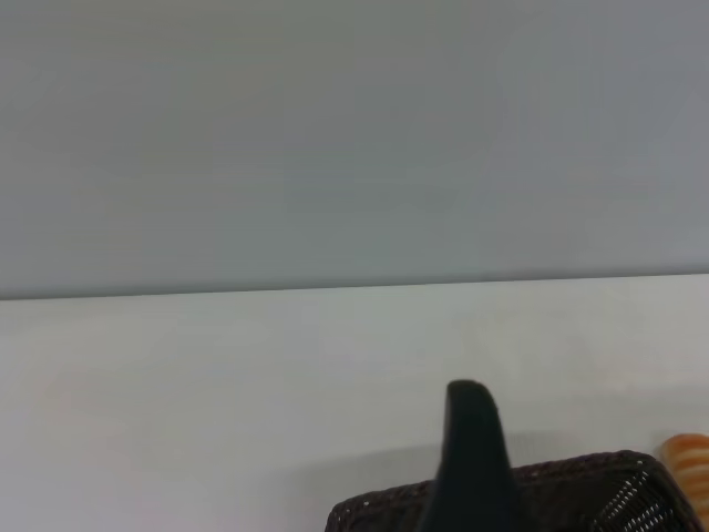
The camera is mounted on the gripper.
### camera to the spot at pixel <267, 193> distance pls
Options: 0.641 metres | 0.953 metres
0.641 metres

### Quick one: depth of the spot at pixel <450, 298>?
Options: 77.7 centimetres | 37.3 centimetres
77.7 centimetres

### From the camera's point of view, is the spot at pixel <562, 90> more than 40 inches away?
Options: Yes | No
No

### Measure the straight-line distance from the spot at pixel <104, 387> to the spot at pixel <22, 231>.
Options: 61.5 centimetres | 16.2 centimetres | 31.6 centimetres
16.2 centimetres

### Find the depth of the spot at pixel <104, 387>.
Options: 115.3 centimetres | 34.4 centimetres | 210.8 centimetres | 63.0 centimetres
63.0 centimetres

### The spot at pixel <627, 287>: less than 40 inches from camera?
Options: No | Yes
Yes

